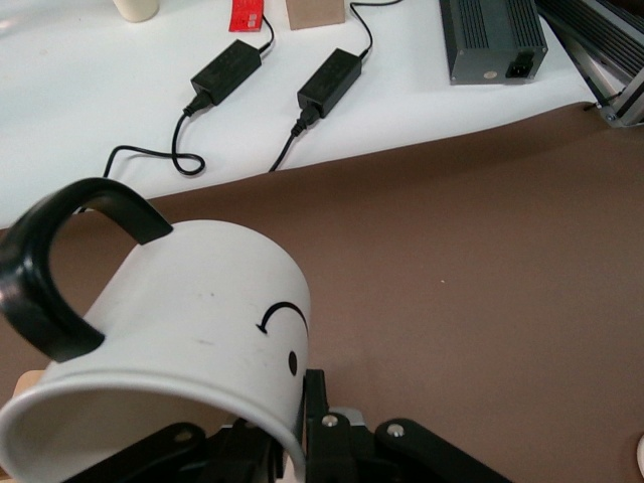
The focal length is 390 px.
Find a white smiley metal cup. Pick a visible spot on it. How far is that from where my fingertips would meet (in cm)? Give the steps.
Where the fingertips would meet: at (300, 393), depth: about 16.4 cm
White smiley metal cup: at (193, 336), depth: about 11.2 cm
Forward = object depth - fingertip depth = 11.2 - 16.4 = -5.2 cm
Right of the fingertips: about -2.7 cm
Down from the fingertips: about -3.6 cm
Straight-line distance = sqrt(forward^2 + right^2 + down^2) = sqrt((-5.2)^2 + (-2.7)^2 + (-3.6)^2) = 6.9 cm
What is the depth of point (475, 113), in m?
0.555
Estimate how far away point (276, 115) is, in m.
0.573
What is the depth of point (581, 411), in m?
0.379
